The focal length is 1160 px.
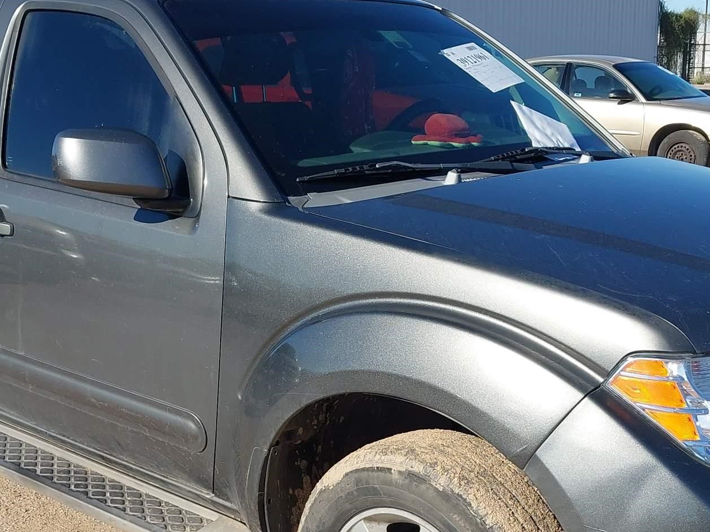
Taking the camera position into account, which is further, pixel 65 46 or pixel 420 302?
pixel 65 46

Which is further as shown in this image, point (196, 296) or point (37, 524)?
point (37, 524)

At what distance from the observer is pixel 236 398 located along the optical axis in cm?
318

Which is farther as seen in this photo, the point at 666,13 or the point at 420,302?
the point at 666,13

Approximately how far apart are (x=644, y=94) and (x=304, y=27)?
11.4 m

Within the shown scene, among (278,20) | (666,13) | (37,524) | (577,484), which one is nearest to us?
(577,484)

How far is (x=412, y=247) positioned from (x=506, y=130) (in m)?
1.16

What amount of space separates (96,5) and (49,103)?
355 millimetres

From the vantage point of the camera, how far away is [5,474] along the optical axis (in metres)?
3.86

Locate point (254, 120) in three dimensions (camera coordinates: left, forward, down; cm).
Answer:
(29, 336, -41)

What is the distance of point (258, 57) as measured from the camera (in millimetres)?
3599

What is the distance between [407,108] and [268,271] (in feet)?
3.00

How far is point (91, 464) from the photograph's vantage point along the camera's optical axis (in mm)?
3761

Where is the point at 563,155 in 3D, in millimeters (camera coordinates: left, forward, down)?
(-672, 3776, -353)

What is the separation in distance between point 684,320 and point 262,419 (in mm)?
1162

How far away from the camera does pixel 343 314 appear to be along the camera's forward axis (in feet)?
9.50

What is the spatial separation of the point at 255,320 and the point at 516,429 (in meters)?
0.88

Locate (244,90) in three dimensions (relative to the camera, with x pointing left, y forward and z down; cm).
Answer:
(32, 344, -51)

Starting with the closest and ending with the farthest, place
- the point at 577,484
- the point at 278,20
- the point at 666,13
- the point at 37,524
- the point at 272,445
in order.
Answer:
the point at 577,484 < the point at 272,445 < the point at 278,20 < the point at 37,524 < the point at 666,13

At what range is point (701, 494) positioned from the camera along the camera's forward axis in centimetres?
233

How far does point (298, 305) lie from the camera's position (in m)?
3.01

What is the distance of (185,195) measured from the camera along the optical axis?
10.9 feet

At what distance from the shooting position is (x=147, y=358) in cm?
342
